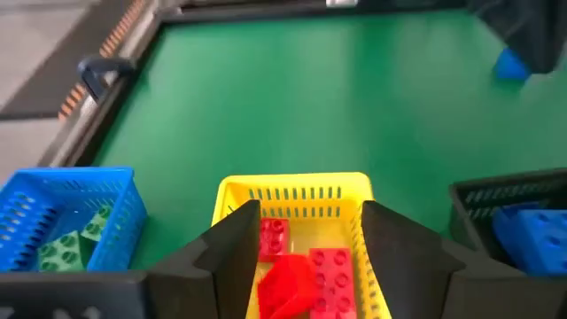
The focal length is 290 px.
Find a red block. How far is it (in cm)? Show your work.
Position in the image: (335, 304)
Endpoints: (317, 284), (353, 283)
Size in the image = √((353 − 317)² + (284 − 283)²) = 36 px
Physical size ≈ 2.6 cm
Depth = focal length × physical size / size in the image = 290 × 2.6 / 36 = 20.9 cm
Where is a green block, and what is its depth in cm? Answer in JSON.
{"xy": [66, 252], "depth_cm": 23.7}
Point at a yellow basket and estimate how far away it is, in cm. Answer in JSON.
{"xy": [317, 199], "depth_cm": 23.0}
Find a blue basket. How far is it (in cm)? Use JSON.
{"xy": [51, 198], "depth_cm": 27.5}
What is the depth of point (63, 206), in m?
0.28
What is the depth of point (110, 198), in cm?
26.8
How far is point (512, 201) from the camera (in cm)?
21.9
